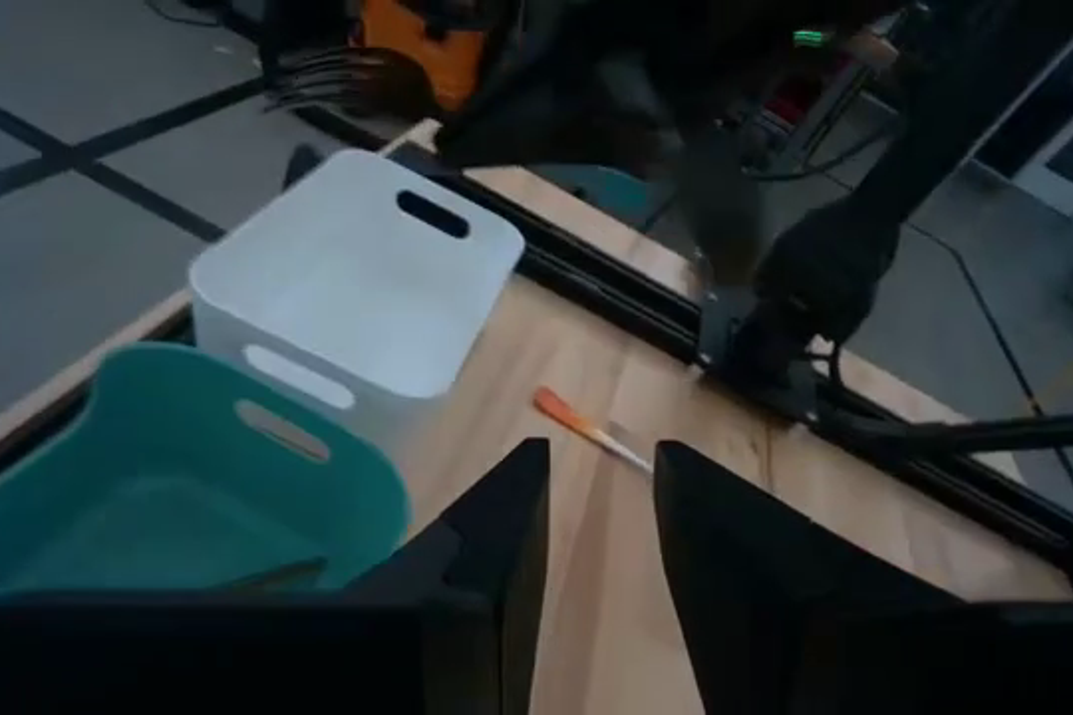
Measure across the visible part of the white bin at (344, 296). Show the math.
Real size: about 14.2 cm
Edge pixels: (244, 224), (470, 349)
Size in pixels = sqrt((470 - 244)^2 + (349 - 224)^2) = 258 px
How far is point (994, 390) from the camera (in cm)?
279.2
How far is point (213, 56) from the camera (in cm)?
219.3
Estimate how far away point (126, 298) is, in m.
1.344
